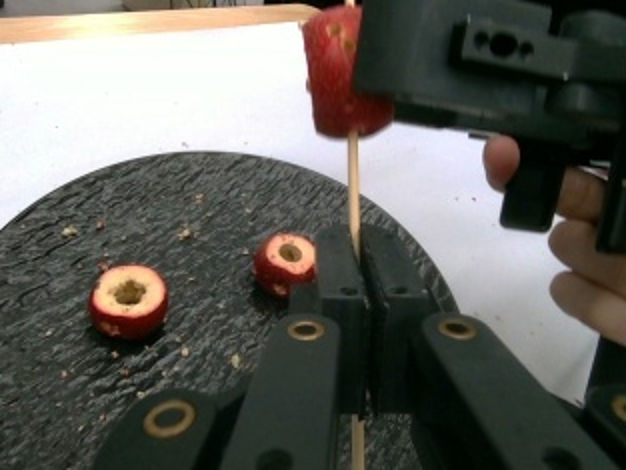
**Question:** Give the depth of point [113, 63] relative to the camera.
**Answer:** Roughly 338 mm

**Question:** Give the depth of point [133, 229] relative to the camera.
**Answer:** Roughly 209 mm

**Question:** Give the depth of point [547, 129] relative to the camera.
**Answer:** Roughly 137 mm

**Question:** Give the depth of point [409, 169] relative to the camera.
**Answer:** Roughly 331 mm

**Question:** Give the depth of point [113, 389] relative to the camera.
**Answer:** Roughly 156 mm

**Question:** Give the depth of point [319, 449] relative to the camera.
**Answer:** Roughly 49 mm

